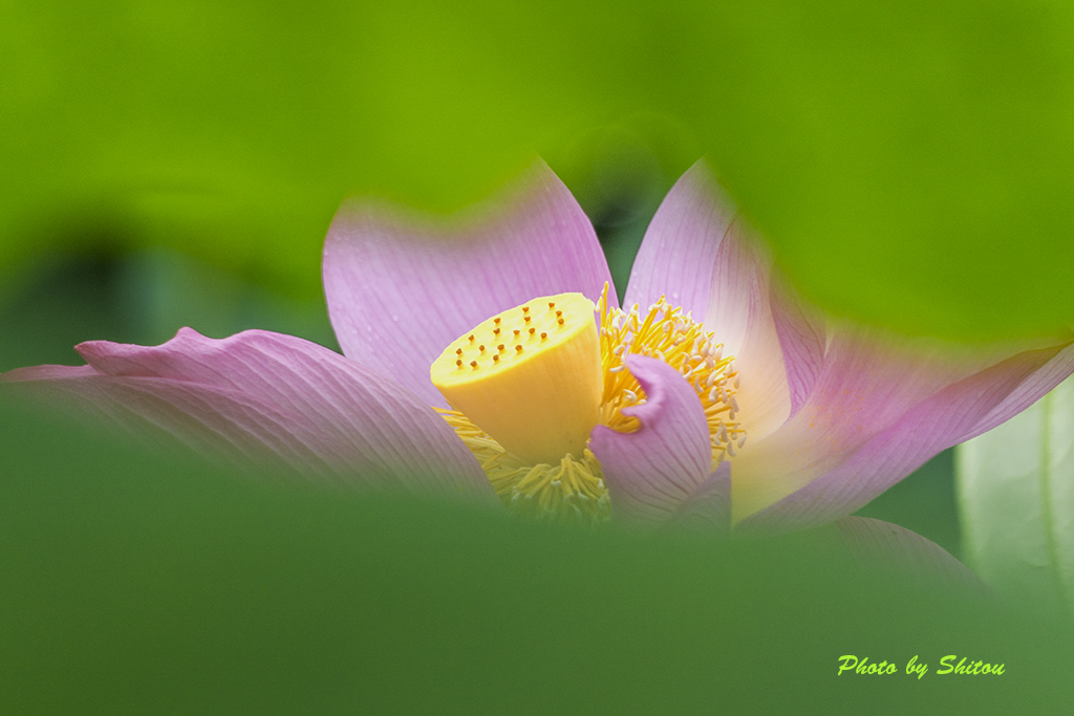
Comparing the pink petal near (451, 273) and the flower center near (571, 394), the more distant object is the pink petal.
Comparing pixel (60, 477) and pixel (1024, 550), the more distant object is pixel (1024, 550).
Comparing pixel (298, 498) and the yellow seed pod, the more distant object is the yellow seed pod.
